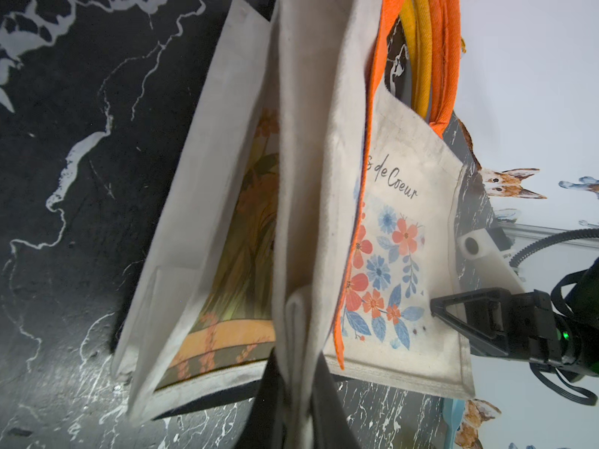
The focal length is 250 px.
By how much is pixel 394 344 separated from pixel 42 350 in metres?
0.270

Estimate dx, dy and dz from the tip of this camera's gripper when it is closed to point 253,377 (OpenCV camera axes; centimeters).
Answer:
(-3.8, 6.9, 11.2)

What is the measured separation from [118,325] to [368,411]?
0.376 m

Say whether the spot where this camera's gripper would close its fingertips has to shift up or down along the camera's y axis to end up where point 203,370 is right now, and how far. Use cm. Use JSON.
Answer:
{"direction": "down", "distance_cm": 3.7}

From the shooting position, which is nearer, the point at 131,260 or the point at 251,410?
the point at 251,410

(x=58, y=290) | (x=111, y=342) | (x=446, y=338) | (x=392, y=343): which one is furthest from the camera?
(x=446, y=338)

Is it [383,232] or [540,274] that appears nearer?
[383,232]

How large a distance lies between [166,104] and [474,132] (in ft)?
1.873

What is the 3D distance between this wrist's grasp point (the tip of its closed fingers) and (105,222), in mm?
136

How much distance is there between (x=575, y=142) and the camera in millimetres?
446

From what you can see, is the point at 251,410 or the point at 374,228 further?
the point at 374,228

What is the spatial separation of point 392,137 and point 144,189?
0.820 ft

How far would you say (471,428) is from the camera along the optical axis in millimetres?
719

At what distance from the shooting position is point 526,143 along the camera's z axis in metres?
0.487

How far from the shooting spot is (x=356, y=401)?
35.8 cm

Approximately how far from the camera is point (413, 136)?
29.8cm

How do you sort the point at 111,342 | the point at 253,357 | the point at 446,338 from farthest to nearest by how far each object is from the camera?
the point at 446,338 → the point at 253,357 → the point at 111,342

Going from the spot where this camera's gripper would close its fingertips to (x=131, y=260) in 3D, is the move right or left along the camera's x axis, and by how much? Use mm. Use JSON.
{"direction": "left", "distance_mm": 107}

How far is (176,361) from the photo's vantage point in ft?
0.450

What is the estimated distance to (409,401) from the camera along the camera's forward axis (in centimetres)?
49.3

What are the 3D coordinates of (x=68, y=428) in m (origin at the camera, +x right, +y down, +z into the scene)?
(-0.140, 0.116, 0.153)

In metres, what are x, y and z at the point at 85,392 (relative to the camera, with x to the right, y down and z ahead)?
(-0.132, 0.097, 0.156)

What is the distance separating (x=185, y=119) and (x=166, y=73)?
0.088 feet

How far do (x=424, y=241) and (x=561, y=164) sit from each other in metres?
0.446

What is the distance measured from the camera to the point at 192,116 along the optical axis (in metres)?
0.171

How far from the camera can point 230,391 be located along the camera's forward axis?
222 millimetres

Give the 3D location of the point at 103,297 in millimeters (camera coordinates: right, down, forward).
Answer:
(-120, 42, 154)
